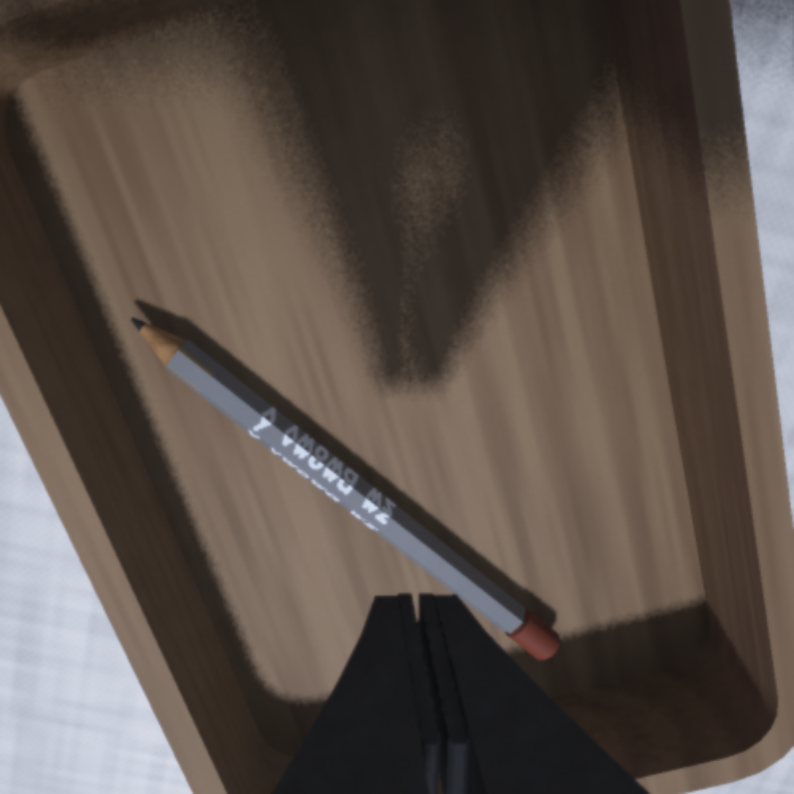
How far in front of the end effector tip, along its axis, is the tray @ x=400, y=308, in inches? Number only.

1.5

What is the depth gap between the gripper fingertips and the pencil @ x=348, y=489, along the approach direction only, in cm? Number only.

3.3

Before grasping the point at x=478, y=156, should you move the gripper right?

yes

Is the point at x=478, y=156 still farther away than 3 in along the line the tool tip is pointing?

no

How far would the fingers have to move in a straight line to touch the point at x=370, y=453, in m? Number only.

0.042

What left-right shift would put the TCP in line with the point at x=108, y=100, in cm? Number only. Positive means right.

-5.0

